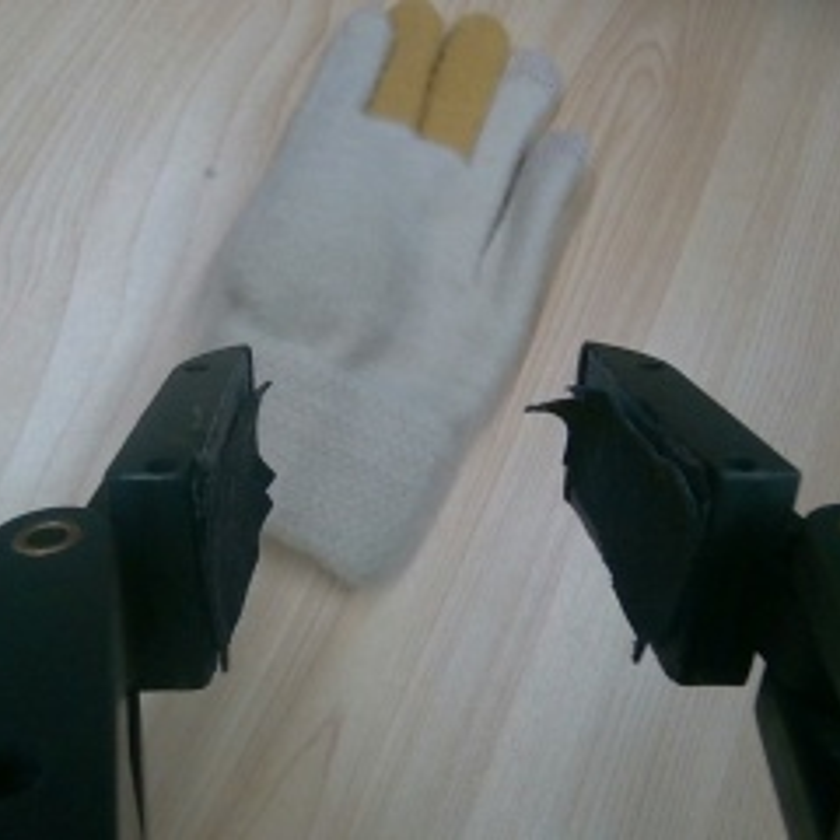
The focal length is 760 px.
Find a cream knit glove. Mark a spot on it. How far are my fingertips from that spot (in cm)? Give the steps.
Where the fingertips would meet: pixel (432, 433), depth ~ 11.2 cm
Cream knit glove: pixel (397, 236), depth ~ 22.7 cm
Ahead = object depth - fingertip depth = 22.7 - 11.2 = 11.5 cm
Right of the fingertips ~ 0.0 cm
Down from the fingertips ~ -5.7 cm
Distance = sqrt(ahead**2 + right**2 + down**2) = sqrt(11.5**2 + 0.0**2 + (-5.7)**2) = 12.8 cm
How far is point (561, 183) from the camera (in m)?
0.244
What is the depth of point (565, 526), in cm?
22.2
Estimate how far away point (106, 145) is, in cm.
24.8
